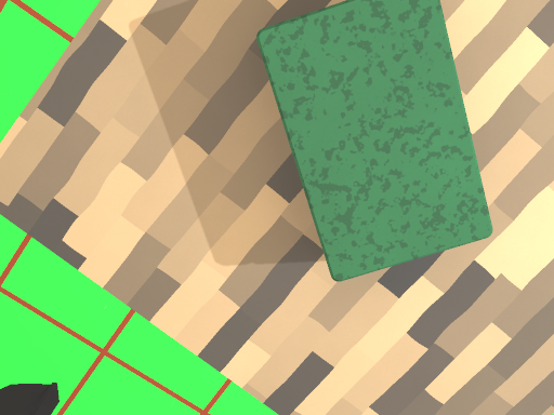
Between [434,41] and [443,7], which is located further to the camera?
[443,7]

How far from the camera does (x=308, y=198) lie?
7.73 inches

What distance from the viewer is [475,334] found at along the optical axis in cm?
23.7

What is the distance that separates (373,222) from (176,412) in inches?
5.12

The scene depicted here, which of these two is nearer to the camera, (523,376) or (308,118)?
(308,118)

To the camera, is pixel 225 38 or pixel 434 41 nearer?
pixel 434 41

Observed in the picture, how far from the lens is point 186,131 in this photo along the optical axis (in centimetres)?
21.5

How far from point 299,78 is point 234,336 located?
11.7 cm

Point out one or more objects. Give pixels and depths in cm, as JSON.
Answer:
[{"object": "sponge", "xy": [377, 131], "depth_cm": 19.0}]

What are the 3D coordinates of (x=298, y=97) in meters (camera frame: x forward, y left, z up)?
(0.187, -0.007, 0.038)

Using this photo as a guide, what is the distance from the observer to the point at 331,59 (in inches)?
7.26

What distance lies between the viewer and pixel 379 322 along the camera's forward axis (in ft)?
0.773

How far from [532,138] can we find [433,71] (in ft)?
0.200

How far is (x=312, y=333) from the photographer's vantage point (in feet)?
0.776

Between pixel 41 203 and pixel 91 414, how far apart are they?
0.101 metres

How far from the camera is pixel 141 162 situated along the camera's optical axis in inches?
8.58

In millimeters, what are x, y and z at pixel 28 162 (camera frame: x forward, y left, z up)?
(218, 101, 18)

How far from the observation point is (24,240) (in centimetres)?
22.6
